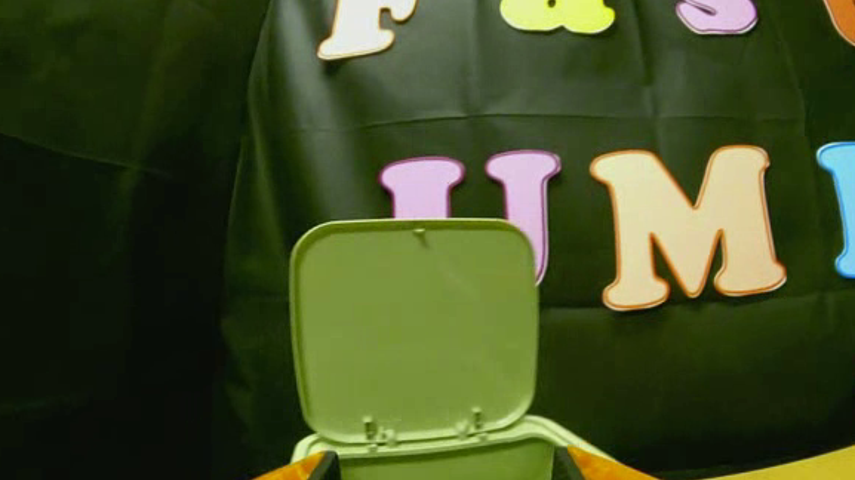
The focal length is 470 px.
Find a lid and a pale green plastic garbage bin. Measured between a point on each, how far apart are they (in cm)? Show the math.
Lid: at (412, 288), depth ≈ 34.3 cm
Pale green plastic garbage bin: at (452, 473), depth ≈ 34.9 cm
Offset in the image plane ≈ 19.0 cm
Depth offset = 34.9 - 34.3 = 0.6 cm
Straight-line distance = √(offset in the image plane² + depth offset²) = √(19.0² + 0.6²) = 19.0 cm
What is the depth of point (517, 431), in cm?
35.5
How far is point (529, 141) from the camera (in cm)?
78.3
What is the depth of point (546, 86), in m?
0.795
